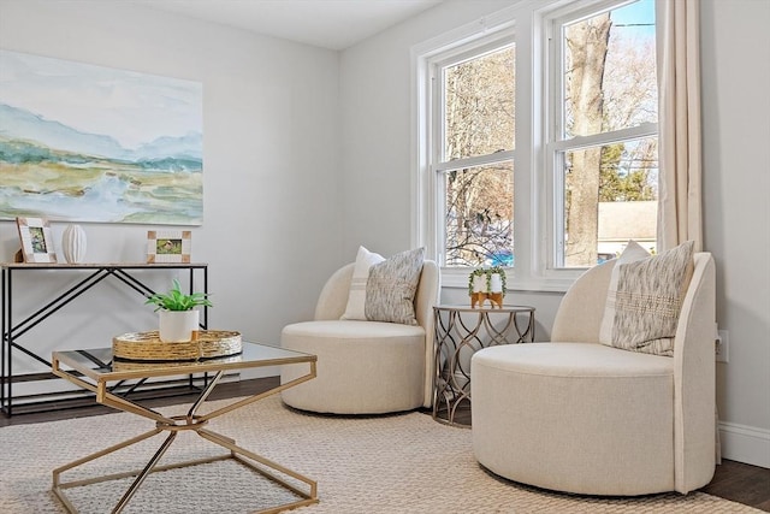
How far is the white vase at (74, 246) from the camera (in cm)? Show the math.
Edges: (74, 224), (74, 264)
Actual size: about 22.4 cm
Size in the image = 264 - 224 = 40 px
Focal length: about 670 px
Distance from the camera = focal length * actual size / size in the image = 670 * 22.4 / 40 = 375.2 cm
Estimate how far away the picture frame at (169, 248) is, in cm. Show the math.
Edges: (146, 246), (191, 246)
Actual size: about 27.3 cm
Size in the image = 191 - 146 = 45 px
Distance from the camera = focal length * actual size / size in the image = 670 * 27.3 / 45 = 406.5 cm
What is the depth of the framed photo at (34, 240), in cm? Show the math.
Edges: (31, 216), (40, 263)
Actual size: about 26.0 cm
Size in the image = sqrt((40 - 31)^2 + (263 - 216)^2) = 48 px
Distance from the camera = focal length * actual size / size in the image = 670 * 26.0 / 48 = 362.9 cm
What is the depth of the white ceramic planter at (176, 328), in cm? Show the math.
Edges: (158, 325), (199, 325)
Actual size: about 13.6 cm
Size in the image = 199 - 158 = 41 px
Distance from the camera = focal length * actual size / size in the image = 670 * 13.6 / 41 = 222.2 cm
